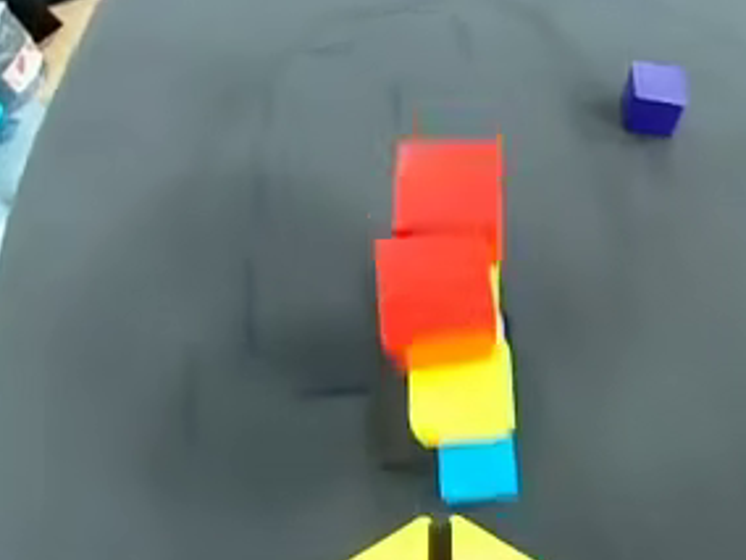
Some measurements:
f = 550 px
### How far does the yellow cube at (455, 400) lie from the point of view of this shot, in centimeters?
16.4 centimeters

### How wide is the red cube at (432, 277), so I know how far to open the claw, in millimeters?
31 millimeters

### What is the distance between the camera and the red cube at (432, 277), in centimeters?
14.9 centimeters

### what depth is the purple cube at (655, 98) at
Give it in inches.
10.8 inches

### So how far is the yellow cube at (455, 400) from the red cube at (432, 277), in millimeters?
39 millimeters

